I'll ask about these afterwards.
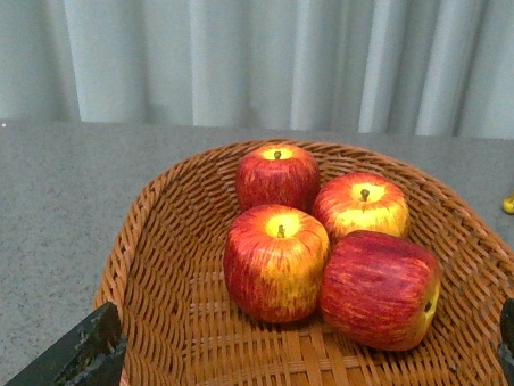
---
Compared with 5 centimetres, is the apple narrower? no
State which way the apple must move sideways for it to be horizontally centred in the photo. left
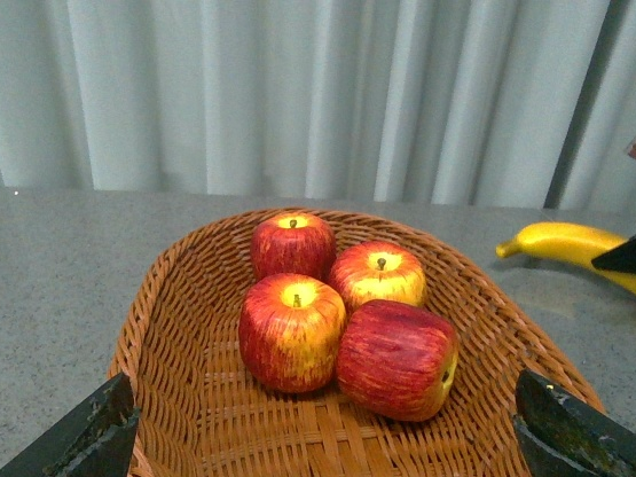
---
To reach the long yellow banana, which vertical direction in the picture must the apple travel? up
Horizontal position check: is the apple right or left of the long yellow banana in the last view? left
